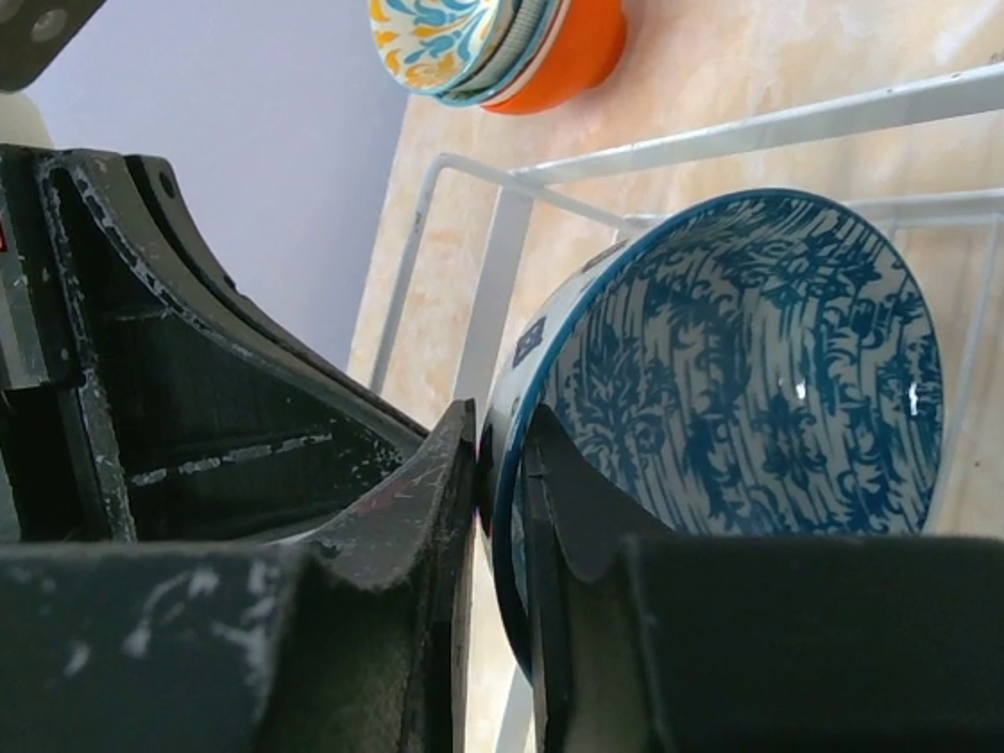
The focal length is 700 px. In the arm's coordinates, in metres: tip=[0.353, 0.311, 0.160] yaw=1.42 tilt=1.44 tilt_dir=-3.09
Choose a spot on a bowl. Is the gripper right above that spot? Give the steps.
Bowl: at (738, 378)
Going straight down, the gripper lands at: (671, 459)
Offset right in the picture ~ 0.013 m
Offset up in the picture ~ 0.021 m
Picture right, in the arm's axes = (cos(yaw), sin(yaw)) = (cos(1.42), sin(1.42)) = (0.150, 0.989)
Picture up, in the arm's axes = (-sin(yaw), cos(yaw)) = (-0.989, 0.150)
Move = offset right * picture right + offset up * picture up = 0.013 * (0.150, 0.989) + 0.021 * (-0.989, 0.150) = (-0.019, 0.016) m
New position = tip + move = (0.353, 0.311) + (-0.019, 0.016) = (0.334, 0.327) m
Distance to move = sqrt((-0.019)**2 + 0.016**2) = 0.025 m
Lined up (within 0.02 m)? 0.025 >= 0.02, so no
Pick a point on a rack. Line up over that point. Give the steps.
Rack: at (809, 118)
Going straight down, the gripper lands at: (671, 459)
Offset right in the picture ~ 0.062 m
Offset up in the picture ~ 0.056 m
Picture right, in the arm's axes = (cos(yaw), sin(yaw)) = (cos(1.42), sin(1.42)) = (0.150, 0.989)
Picture up, in the arm's axes = (-sin(yaw), cos(yaw)) = (-0.989, 0.150)
Move = offset right * picture right + offset up * picture up = 0.062 * (0.150, 0.989) + 0.056 * (-0.989, 0.150) = (-0.046, 0.070) m
New position = tip + move = (0.353, 0.311) + (-0.046, 0.070) = (0.307, 0.381) m
Distance to move = sqrt((-0.046)**2 + 0.070**2) = 0.084 m
Lined up to begin with (within 0.02 m)? 0.084 >= 0.02, so no
